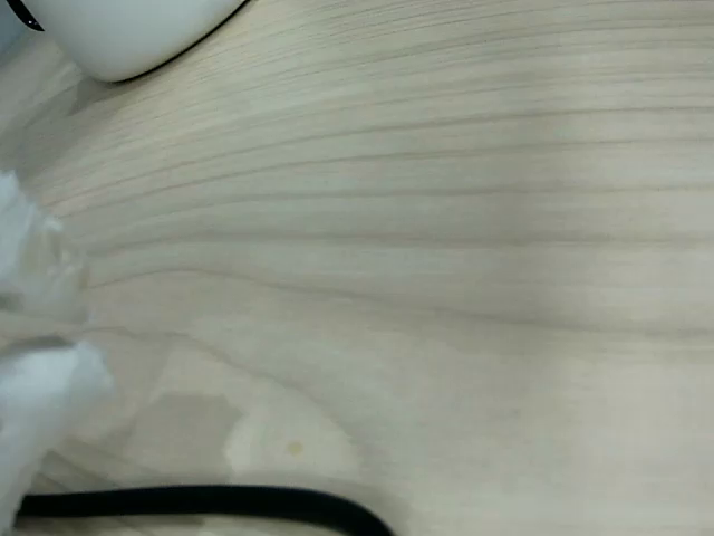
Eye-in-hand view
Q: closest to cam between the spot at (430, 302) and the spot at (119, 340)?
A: It looks like the spot at (430, 302) is nearer.
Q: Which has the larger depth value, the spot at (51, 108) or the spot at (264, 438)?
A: The farther one is the spot at (51, 108).
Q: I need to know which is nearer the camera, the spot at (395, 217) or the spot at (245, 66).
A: The nearer one is the spot at (395, 217).
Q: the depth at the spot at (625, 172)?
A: Approximately 3.6 inches.
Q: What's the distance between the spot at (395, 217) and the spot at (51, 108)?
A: Around 7.9 inches.
